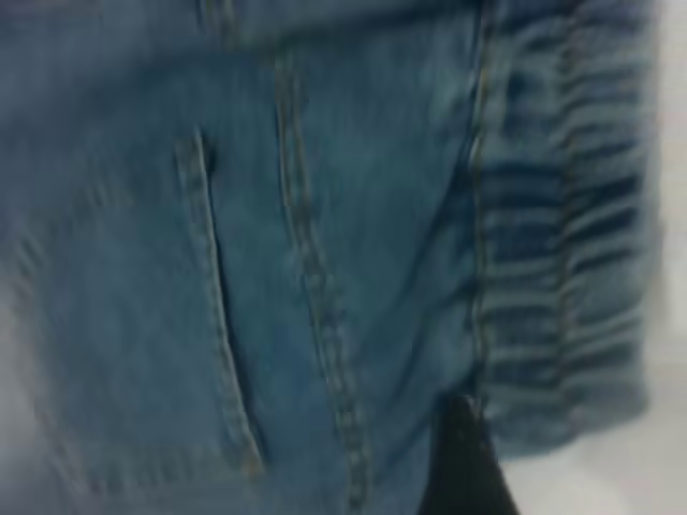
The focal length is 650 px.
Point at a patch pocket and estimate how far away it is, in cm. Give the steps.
Location: (136, 391)
Opposite edges: (101, 179), (157, 489)
Apparent size = √((157 - 101)² + (489 - 179)²) = 315 px
Actual size ≈ 12.6 cm
Depth = focal length × actual size / apparent size = 650 × 12.6 / 315 = 26.0 cm
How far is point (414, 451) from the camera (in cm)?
20.1
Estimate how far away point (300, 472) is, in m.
0.226
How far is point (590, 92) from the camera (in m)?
0.169
